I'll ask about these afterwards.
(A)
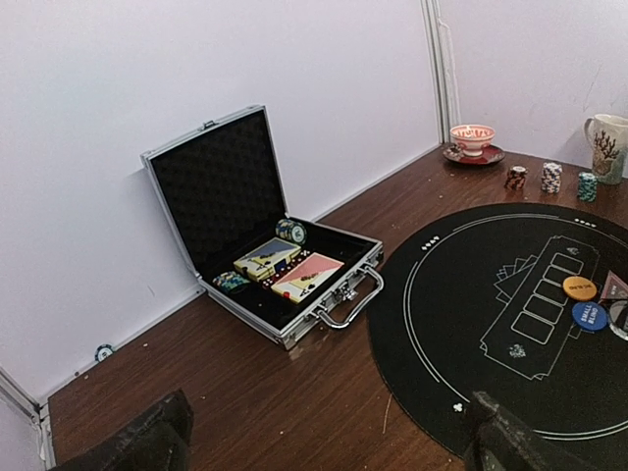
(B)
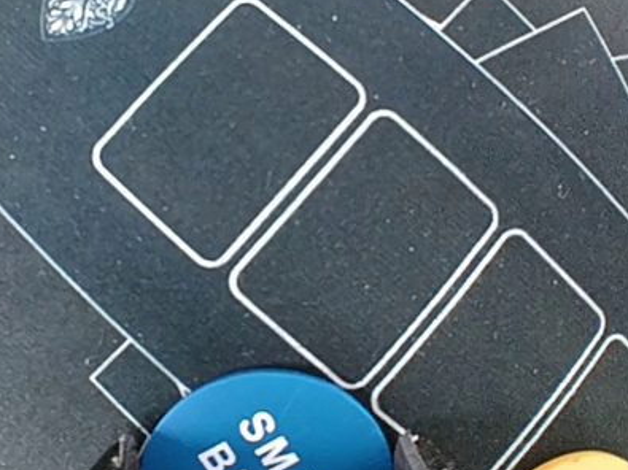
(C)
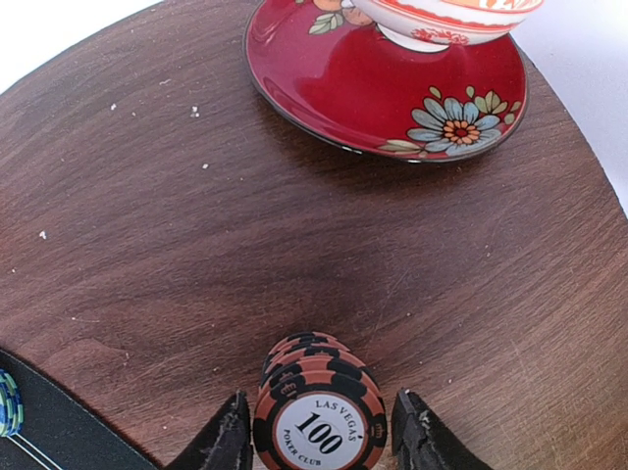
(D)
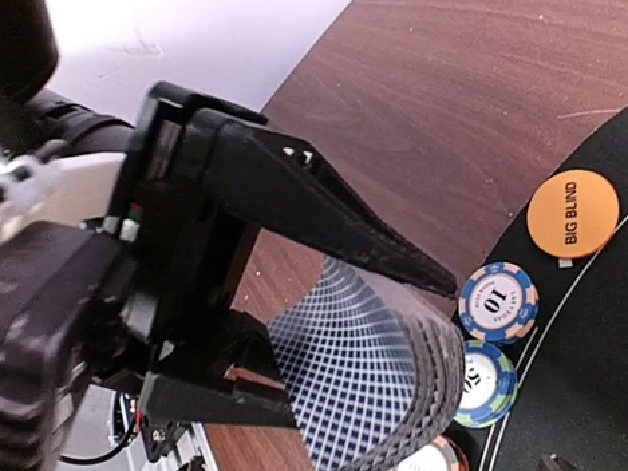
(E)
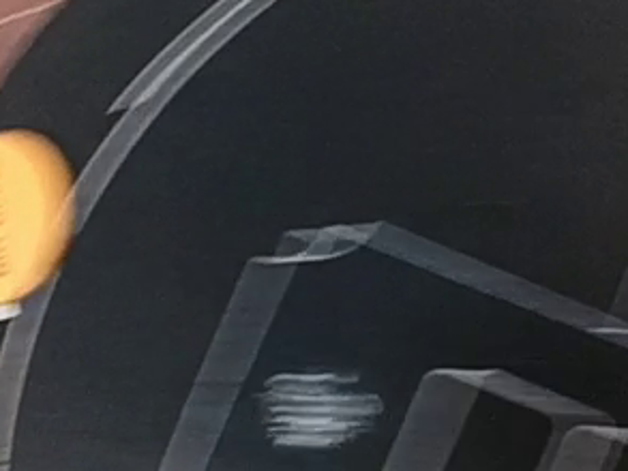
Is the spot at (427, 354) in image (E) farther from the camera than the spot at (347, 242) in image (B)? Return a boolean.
true
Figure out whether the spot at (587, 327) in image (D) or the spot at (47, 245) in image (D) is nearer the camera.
the spot at (47, 245) in image (D)
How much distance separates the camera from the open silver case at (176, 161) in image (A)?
about 40.3 centimeters
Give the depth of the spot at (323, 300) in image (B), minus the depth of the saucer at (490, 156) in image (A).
-62.6 centimeters
